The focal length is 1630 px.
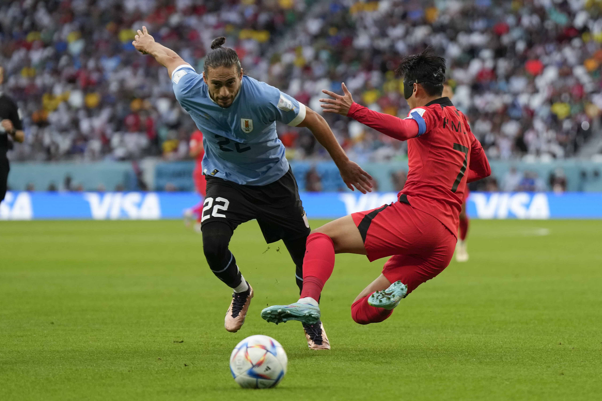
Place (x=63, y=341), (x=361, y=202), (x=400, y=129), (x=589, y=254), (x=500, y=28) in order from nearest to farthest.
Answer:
(x=400, y=129), (x=63, y=341), (x=589, y=254), (x=361, y=202), (x=500, y=28)

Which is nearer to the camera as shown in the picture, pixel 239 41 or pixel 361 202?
pixel 361 202

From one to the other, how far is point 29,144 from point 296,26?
47.2 feet

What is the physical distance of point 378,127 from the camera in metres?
10.0

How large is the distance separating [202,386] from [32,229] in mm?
31107

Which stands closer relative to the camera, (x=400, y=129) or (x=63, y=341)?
(x=400, y=129)

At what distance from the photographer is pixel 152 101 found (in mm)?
56187

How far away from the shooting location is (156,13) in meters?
63.5

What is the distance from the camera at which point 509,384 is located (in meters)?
8.91

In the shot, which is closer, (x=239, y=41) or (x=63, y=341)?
(x=63, y=341)

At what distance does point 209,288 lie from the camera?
761 inches

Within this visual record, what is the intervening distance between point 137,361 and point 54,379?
120cm

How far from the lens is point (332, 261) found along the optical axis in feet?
35.0

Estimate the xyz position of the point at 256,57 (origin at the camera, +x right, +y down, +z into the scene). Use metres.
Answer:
(-1.66, -5.28, 60.09)

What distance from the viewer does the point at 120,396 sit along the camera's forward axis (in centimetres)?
837

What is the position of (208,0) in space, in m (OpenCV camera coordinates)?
(-3.69, -7.95, 64.56)

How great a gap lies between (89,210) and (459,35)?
16.4 metres

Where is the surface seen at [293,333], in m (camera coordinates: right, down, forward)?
(-0.06, 1.08, 13.12)

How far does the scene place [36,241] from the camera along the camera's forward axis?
32000 millimetres

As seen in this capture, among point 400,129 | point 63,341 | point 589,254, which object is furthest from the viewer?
point 589,254

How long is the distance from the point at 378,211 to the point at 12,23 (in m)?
54.0

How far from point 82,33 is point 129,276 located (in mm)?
41968

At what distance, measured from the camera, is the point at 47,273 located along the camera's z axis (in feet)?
71.9
